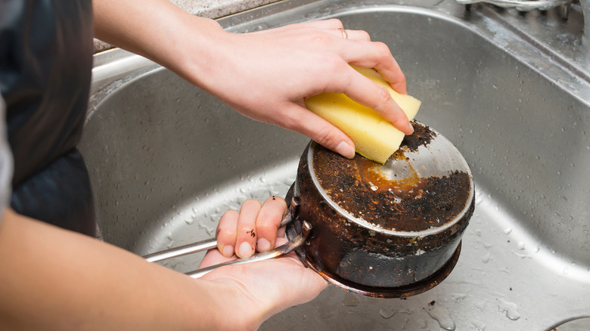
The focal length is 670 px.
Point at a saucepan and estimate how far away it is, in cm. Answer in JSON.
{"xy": [374, 218], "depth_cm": 48.4}
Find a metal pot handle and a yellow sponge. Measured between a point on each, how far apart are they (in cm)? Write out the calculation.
Metal pot handle: at (237, 261), depth: about 52.6 cm
Yellow sponge: at (364, 119), depth: about 52.2 cm
Difference in the image plane: about 15.0 cm
Depth difference = 52.6 - 52.2 = 0.4 cm
Total distance = sqrt(difference in the image plane^2 + depth difference^2) = sqrt(15.0^2 + 0.4^2) = 15.0 cm
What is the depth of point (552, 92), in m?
0.657
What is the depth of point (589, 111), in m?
0.629
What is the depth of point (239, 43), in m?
0.508
